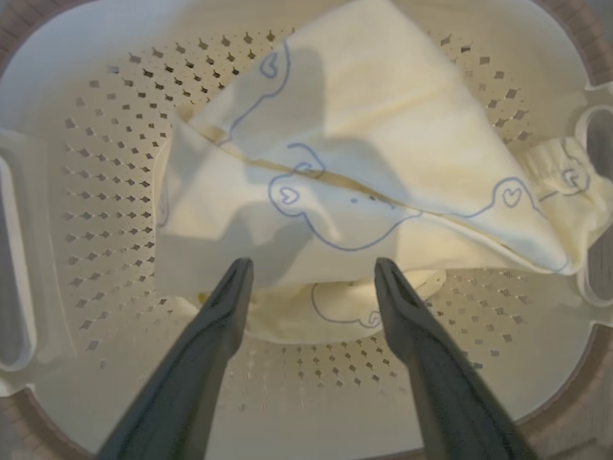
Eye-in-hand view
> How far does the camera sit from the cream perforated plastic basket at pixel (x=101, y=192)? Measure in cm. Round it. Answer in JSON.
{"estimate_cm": 20}
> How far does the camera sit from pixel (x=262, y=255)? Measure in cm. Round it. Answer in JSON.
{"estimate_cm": 15}
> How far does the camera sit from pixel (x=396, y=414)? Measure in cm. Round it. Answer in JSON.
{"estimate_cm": 17}
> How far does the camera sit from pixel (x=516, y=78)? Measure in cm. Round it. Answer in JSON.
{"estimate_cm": 16}
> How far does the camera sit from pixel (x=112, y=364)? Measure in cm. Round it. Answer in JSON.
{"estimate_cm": 18}
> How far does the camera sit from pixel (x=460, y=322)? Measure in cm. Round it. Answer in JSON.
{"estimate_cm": 21}
